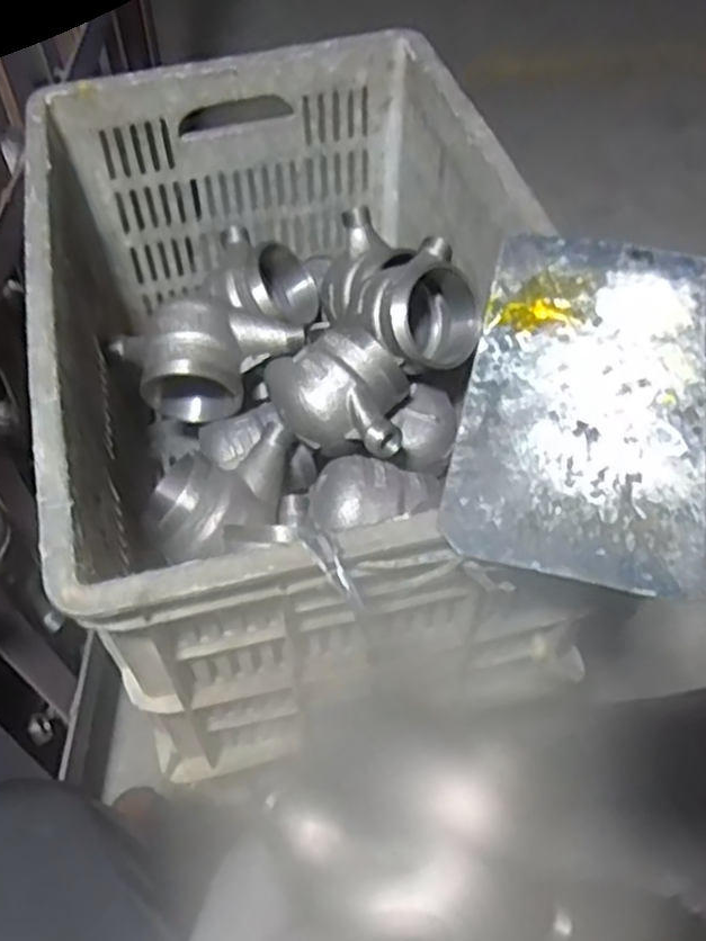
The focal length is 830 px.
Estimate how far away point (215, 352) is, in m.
0.624
